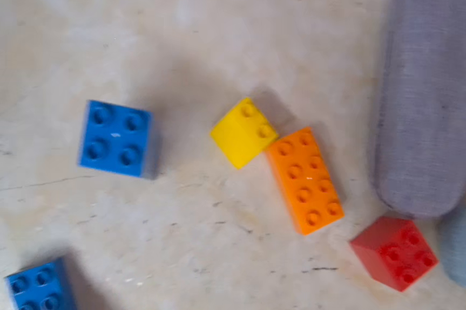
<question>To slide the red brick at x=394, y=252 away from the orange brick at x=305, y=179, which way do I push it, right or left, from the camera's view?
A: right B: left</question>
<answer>A</answer>
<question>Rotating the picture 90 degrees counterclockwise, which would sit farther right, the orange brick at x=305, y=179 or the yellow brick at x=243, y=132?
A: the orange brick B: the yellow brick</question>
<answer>A</answer>
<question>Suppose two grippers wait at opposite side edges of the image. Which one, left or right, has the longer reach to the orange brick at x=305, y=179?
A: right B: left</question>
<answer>B</answer>
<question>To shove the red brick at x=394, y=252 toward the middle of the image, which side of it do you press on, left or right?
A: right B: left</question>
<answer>A</answer>
